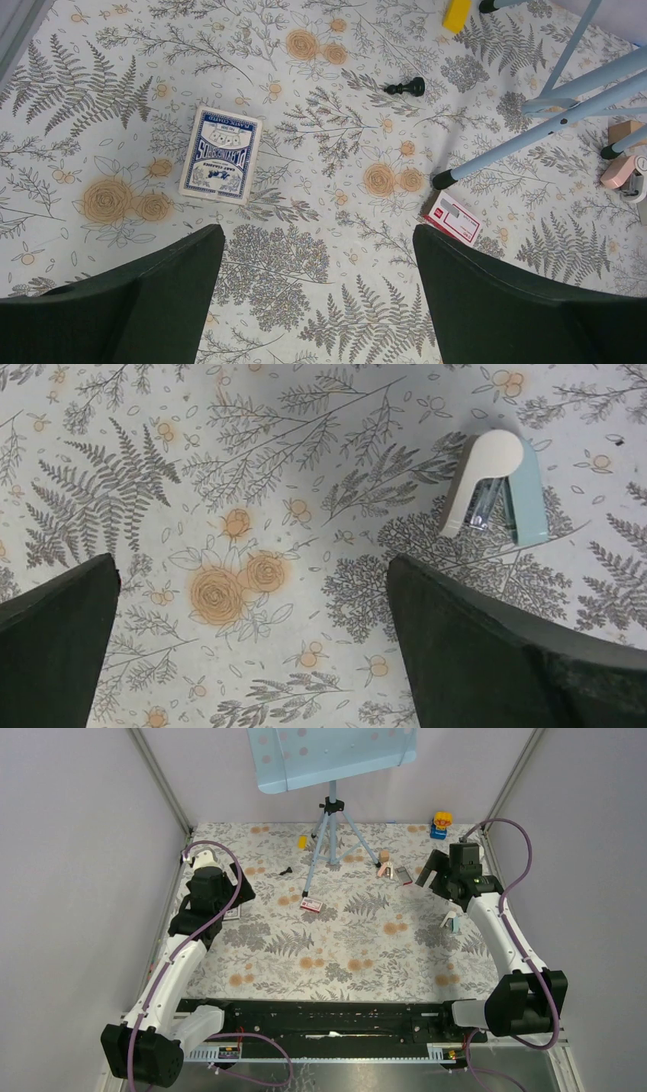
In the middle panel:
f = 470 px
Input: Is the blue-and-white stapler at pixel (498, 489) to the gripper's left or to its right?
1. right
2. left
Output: 1.
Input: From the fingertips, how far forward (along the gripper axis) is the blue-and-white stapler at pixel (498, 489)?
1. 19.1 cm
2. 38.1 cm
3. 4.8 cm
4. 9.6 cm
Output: 4.
